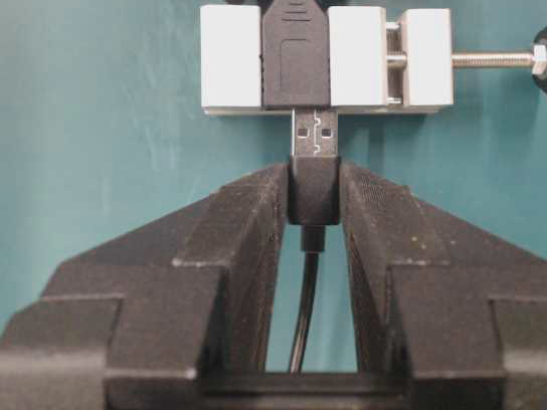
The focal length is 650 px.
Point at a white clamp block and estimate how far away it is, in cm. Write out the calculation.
Location: (231, 28)
Edge pixels: (230, 5), (231, 111)
Size in pixels = sqrt((231 - 230)^2 + (111 - 5)^2) = 106 px
True size ≈ 2.4 cm
Distance from the camera = focal length * true size / size in pixels = 650 * 2.4 / 106 = 14.7 cm
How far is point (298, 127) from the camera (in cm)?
17.0
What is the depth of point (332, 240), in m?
0.186
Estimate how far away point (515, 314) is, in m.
0.079
